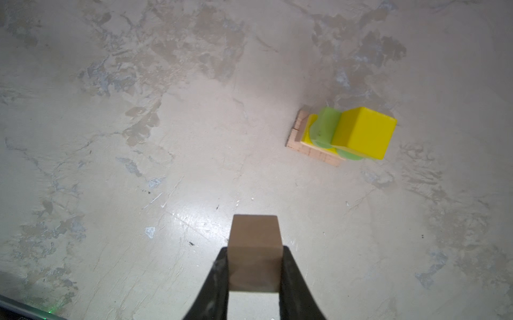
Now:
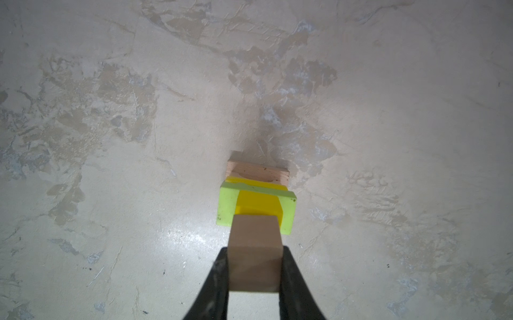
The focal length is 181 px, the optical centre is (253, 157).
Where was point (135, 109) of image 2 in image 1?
[223, 51]
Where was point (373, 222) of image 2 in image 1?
[416, 192]
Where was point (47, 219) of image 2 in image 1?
[119, 138]
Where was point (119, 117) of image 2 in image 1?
[207, 55]
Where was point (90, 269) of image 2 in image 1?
[149, 192]
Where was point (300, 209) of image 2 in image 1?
[353, 169]
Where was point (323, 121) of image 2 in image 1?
[387, 92]
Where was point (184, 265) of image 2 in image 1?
[237, 203]
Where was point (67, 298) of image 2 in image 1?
[121, 217]
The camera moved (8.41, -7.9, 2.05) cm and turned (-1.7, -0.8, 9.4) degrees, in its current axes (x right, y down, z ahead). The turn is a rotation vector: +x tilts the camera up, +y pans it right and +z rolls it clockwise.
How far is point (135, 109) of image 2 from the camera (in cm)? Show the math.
Match in image 1: (223, 51)
Lens distortion: small, but non-square pixels can throw off triangulation
Estimated depth ≈ 22.0 cm
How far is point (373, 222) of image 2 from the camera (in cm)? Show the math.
Match in image 1: (416, 192)
Lens distortion: small
Corrected for the turn = (416, 192) rotated by (1.7, 0.8, -9.4) degrees = (423, 159)
Disparity in y = 159 - 222 = -63 px
Pixels from centre = 159 - 157 = 2 px
Depth = (focal length × move down - pixels from centre × move ahead) / disparity = (181 × (-7.9) - 2 × 2.05) / (-63) = (-1429.9 - 4.1) / (-63) = -1434 / (-63) = 22.8 cm
